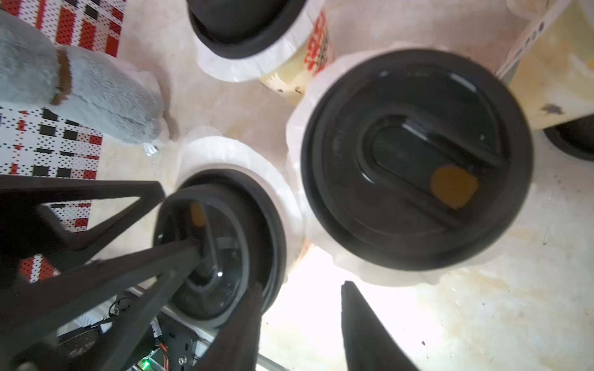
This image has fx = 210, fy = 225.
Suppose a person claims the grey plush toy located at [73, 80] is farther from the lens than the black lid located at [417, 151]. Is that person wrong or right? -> right
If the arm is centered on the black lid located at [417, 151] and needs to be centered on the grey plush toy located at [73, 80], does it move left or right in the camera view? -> left
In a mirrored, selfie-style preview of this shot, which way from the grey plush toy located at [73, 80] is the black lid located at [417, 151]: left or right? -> left
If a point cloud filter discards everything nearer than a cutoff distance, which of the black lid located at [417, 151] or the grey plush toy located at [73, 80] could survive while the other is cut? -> the grey plush toy
